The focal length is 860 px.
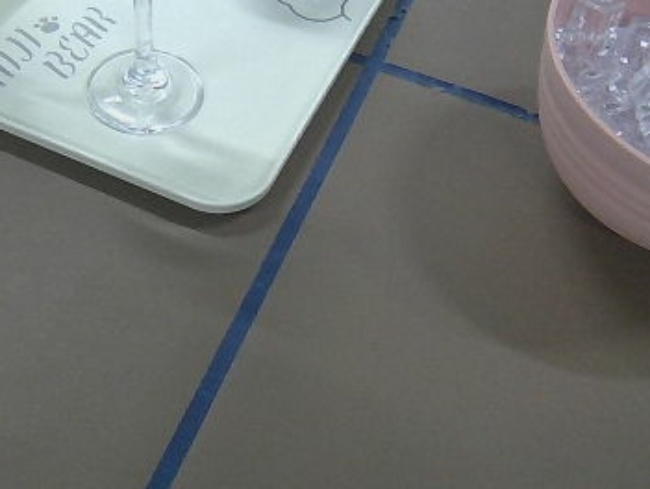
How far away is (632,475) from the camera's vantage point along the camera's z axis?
419 millimetres

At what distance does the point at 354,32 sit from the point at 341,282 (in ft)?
0.66

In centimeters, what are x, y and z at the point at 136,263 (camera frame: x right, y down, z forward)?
(-10.1, 1.0, 45.3)

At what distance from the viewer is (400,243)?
48.4cm

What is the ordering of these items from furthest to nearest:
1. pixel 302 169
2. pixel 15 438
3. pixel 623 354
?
1. pixel 302 169
2. pixel 623 354
3. pixel 15 438

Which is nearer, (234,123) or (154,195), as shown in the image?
(154,195)

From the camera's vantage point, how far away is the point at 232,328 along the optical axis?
0.44 m

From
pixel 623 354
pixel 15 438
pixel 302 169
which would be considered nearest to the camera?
pixel 15 438

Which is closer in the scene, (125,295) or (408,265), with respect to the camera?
(125,295)

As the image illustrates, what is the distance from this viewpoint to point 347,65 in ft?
1.85

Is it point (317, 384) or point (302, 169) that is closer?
point (317, 384)

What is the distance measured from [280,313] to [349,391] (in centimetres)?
5.5

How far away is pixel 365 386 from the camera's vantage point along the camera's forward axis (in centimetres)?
42.8

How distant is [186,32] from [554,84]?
0.24 metres

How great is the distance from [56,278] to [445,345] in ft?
0.67

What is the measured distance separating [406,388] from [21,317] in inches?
7.76

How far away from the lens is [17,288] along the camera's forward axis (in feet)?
1.43

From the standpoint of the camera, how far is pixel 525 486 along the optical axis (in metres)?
0.41

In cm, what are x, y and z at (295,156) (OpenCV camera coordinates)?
(-1.8, -5.2, 51.3)

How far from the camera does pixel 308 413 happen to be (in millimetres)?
414

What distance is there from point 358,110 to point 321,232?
99 mm

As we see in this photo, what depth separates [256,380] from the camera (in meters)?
0.42

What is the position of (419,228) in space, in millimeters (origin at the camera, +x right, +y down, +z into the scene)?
(53, -9, 492)
